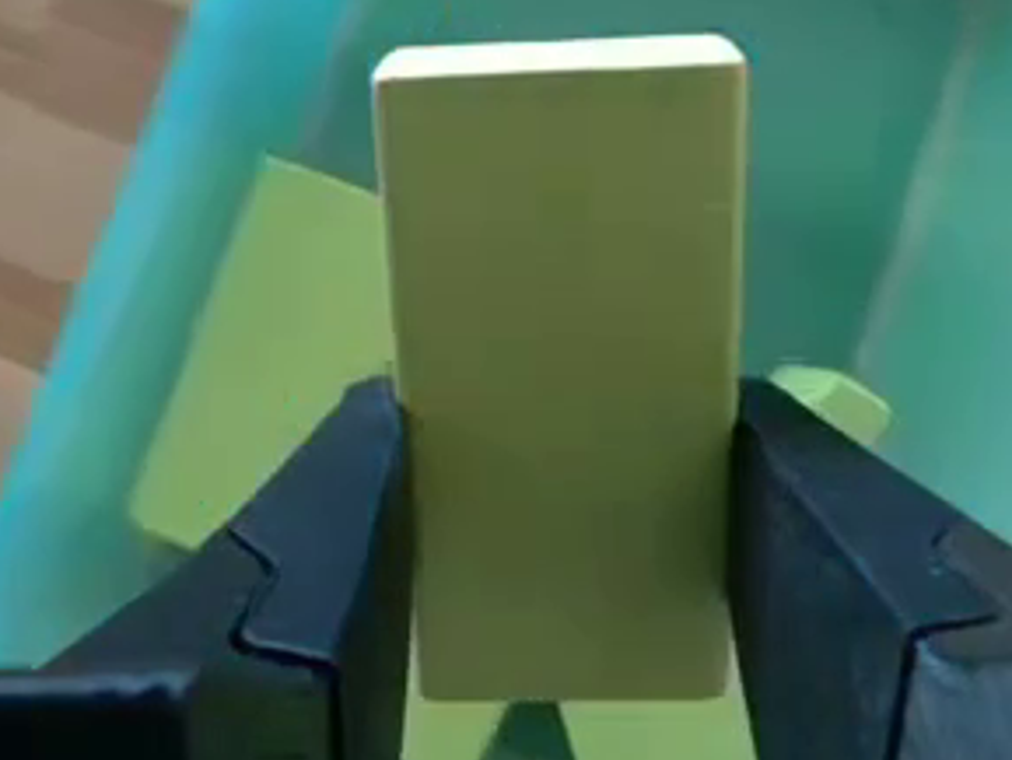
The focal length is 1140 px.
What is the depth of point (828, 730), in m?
0.076
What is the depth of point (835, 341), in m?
0.209
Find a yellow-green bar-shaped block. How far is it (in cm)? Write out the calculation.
Location: (558, 145)
Endpoints: (397, 367), (737, 367)
Apparent span = 737 - 397 = 340 px
Real span ≈ 2.9 cm
Distance from the camera = focal length * real span / apparent span = 1140 * 2.9 / 340 = 9.7 cm
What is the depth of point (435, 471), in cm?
9.9
